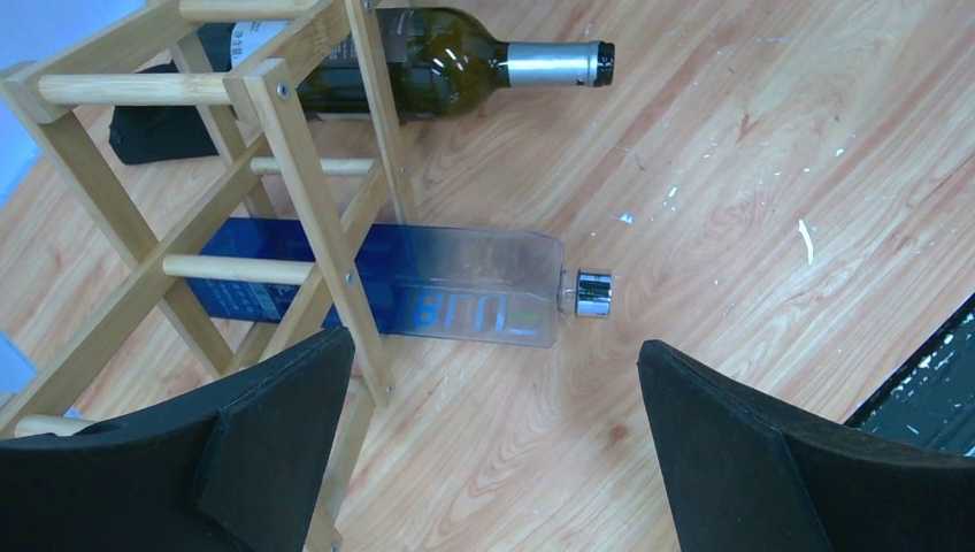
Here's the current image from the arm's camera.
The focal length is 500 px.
Query: which direction does the green wine bottle at x=452, y=63 need to be dragged to reach the wine rack at x=86, y=75, right or left?
Result: Left
Query: Moving the wine rack at x=86, y=75 so it sits at the green wine bottle at x=452, y=63: farther from the camera, or closer to the camera?
Result: Farther
